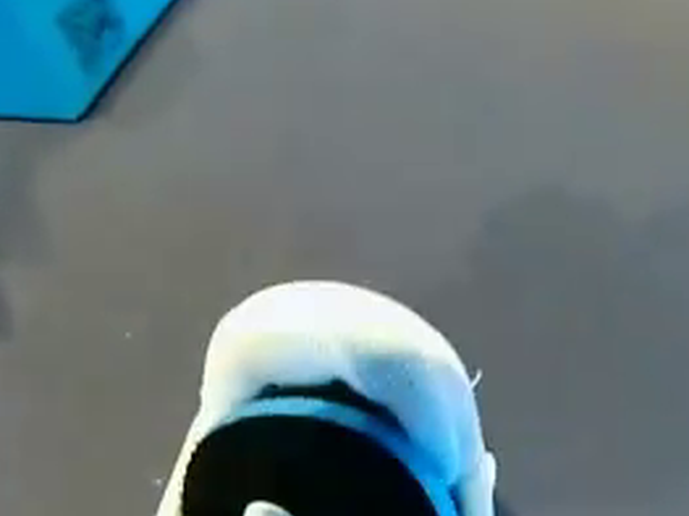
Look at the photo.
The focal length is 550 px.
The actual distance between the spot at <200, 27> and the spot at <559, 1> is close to 21.9 centimetres.
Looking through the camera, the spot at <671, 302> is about 20.8 centimetres away.
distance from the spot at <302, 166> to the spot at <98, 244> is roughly 9.7 centimetres
